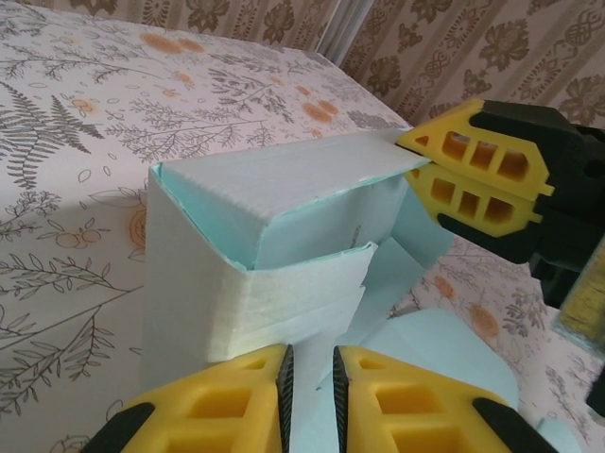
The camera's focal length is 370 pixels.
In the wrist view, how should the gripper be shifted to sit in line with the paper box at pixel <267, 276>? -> It needs 0.9 cm left and 3.1 cm up.
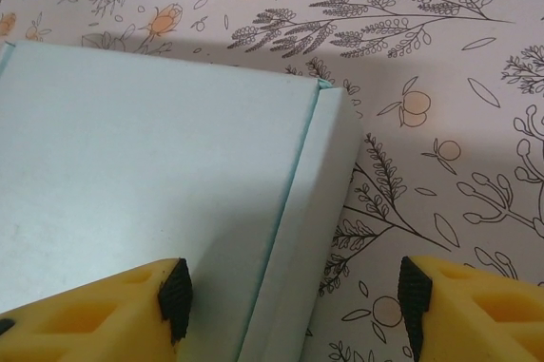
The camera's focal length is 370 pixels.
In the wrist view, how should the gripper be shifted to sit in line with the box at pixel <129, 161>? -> It needs 5.4 cm left and 1.2 cm up.
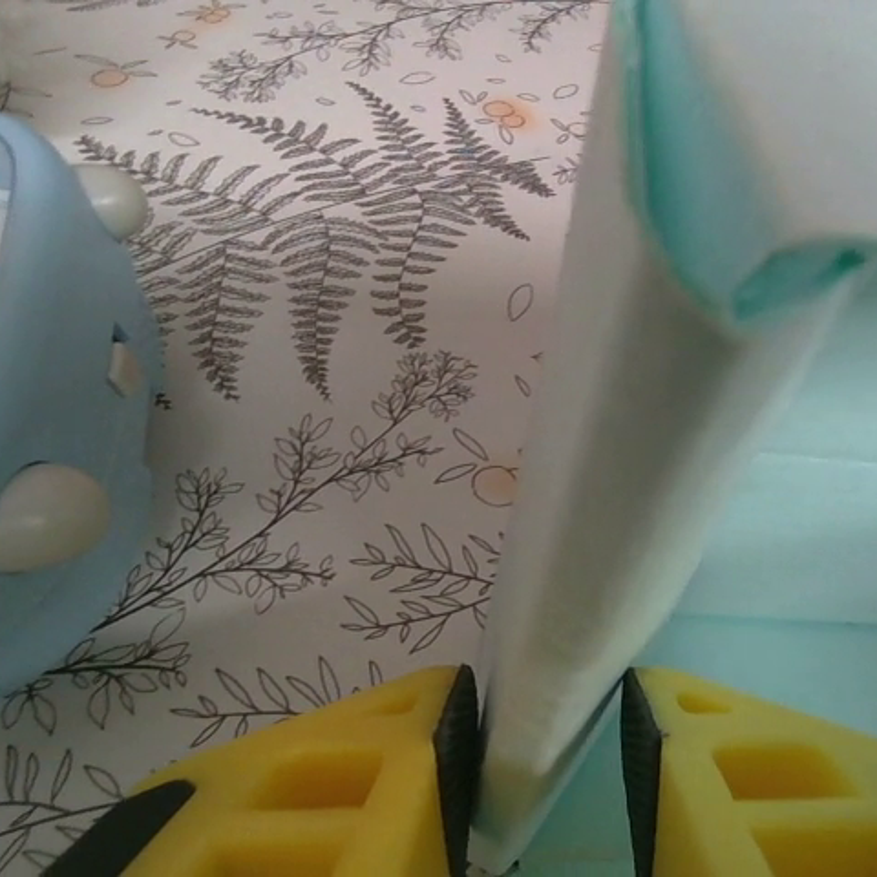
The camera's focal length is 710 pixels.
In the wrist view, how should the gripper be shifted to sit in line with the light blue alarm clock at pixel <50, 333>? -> It needs 6.4 cm left and 4.5 cm up.
